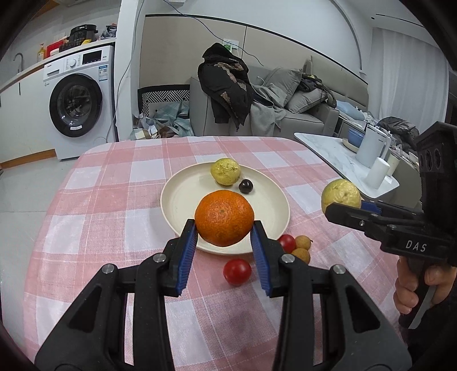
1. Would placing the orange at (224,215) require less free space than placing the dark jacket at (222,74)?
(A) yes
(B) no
A
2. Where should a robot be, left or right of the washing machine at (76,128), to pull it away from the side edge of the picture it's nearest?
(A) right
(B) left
A
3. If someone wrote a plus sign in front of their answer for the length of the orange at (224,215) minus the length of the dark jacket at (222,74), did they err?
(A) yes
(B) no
A
